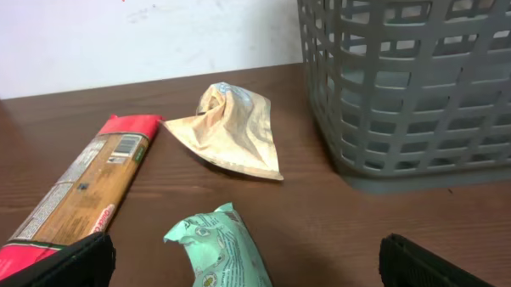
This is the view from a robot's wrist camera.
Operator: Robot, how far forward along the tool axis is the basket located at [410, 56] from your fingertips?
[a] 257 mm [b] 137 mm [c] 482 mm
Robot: b
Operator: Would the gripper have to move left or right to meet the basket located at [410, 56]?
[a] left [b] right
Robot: b
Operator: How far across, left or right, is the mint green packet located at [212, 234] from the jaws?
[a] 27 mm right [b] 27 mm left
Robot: b
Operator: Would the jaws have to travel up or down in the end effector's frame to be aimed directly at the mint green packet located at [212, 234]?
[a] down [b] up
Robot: a
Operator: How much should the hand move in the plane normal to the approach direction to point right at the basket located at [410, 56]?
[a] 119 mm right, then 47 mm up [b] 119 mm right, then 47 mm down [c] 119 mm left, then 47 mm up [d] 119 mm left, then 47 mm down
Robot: a
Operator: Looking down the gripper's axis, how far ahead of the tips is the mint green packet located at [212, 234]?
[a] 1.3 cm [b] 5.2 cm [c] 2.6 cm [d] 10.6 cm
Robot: d
